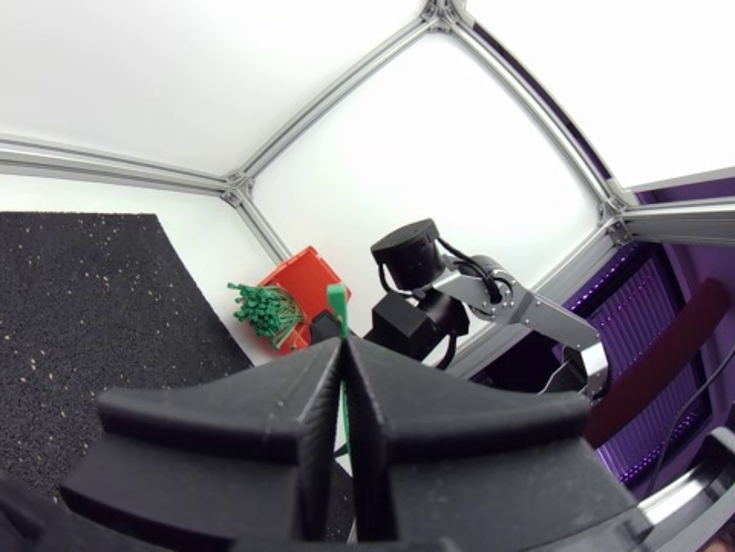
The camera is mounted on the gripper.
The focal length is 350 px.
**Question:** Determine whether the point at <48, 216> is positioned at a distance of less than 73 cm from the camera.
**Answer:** yep

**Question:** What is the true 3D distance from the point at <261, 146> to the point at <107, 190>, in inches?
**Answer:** about 18.1 in

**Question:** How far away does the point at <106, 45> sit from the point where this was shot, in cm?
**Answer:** about 28.1 cm

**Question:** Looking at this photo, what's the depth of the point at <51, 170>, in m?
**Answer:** about 0.326 m

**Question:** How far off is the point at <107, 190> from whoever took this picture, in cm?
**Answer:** about 44.8 cm

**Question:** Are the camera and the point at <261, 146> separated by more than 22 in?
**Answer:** yep

